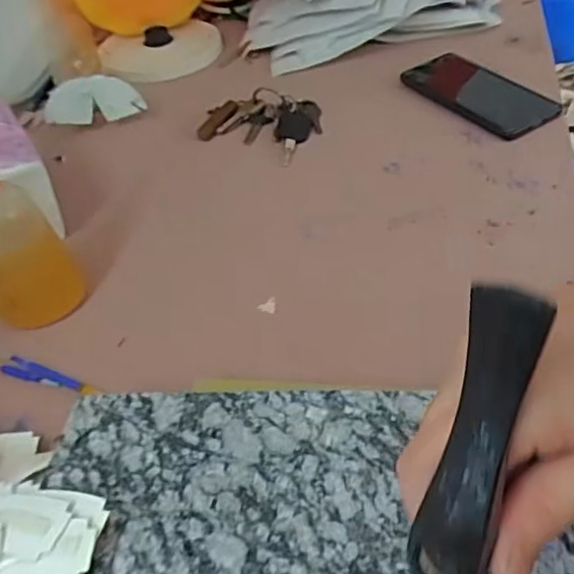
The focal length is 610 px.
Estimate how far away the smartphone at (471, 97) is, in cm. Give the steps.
Edges: (414, 66), (542, 126)
Physical size across the line of sight ≈ 14.5 cm
Size in the image = √((542 − 414)² + (126 − 66)²) = 141 px
Distance from the camera = focal length × physical size / size in the image = 610 × 14.5 / 141 = 62.7 cm
